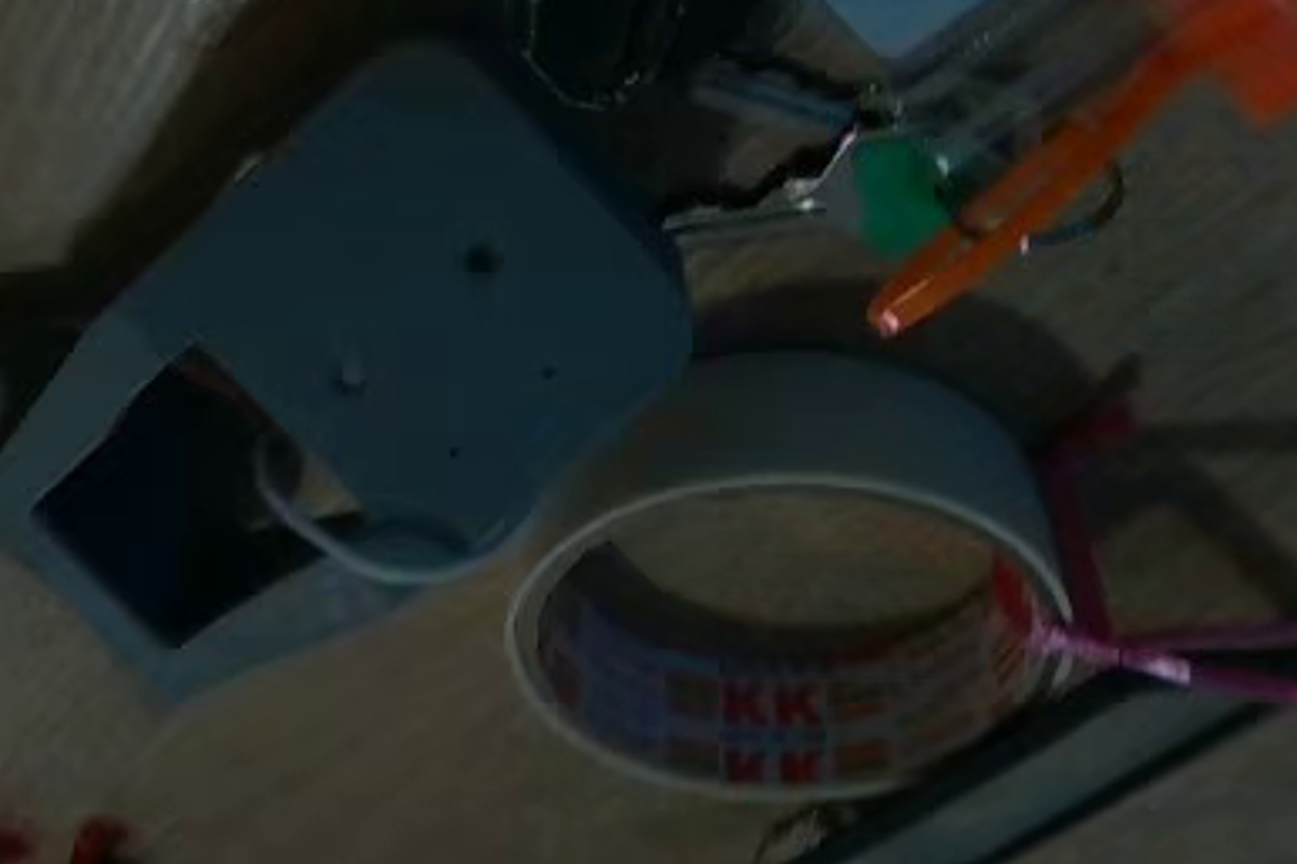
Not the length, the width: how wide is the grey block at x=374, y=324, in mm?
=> About 60 millimeters, judging by the image.
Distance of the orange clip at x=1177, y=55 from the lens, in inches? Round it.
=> It's about 6 inches away.
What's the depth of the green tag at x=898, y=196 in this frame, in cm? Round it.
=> Around 18 centimeters.
